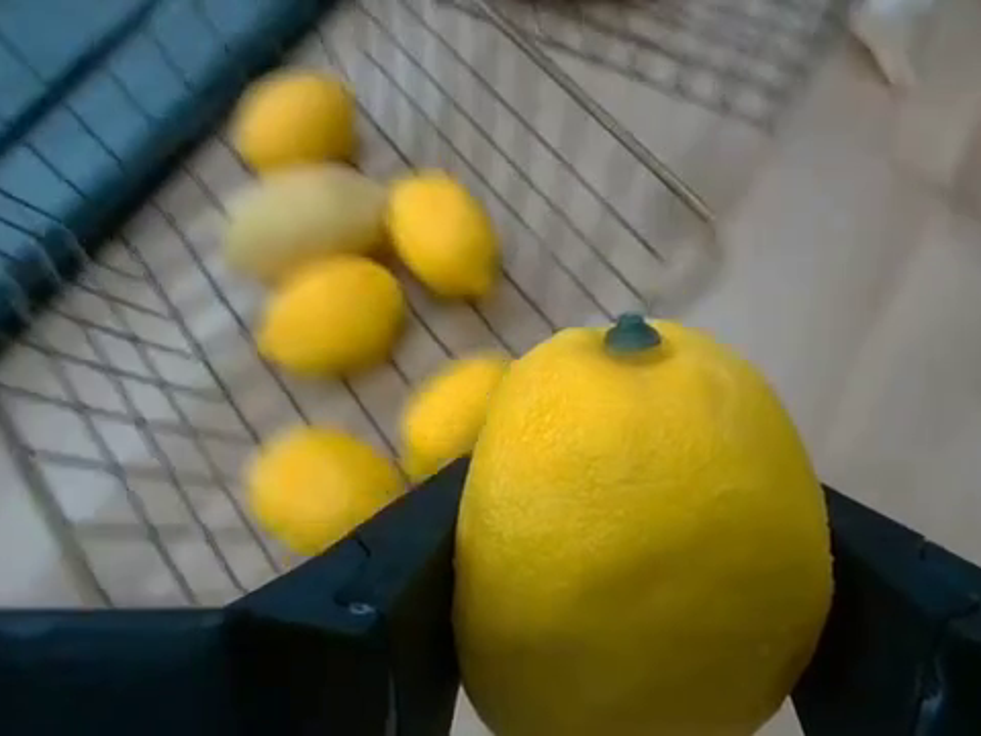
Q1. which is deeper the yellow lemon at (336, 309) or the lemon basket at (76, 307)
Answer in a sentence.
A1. Depth comparison of the yellow lemon at (336, 309) and the lemon basket at (76, 307): the farther is the lemon basket.

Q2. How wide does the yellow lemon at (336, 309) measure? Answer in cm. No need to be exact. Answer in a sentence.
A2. Measured across, the yellow lemon at (336, 309) comes to 6 cm.

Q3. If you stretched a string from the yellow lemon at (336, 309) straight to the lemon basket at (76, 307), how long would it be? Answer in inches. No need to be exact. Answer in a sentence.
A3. The estimated distance from the lemon basket at (76, 307) to the yellow lemon at (336, 309) is 7 in.

